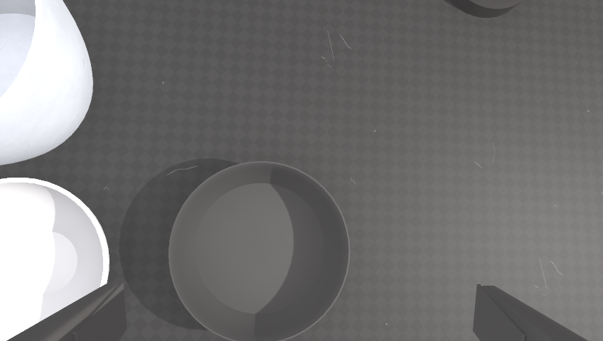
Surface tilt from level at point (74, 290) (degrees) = 41
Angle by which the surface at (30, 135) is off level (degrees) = 86
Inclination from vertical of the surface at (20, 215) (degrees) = 46
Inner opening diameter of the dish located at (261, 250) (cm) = 13
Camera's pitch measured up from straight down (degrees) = 10
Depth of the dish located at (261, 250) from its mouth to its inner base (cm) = 4
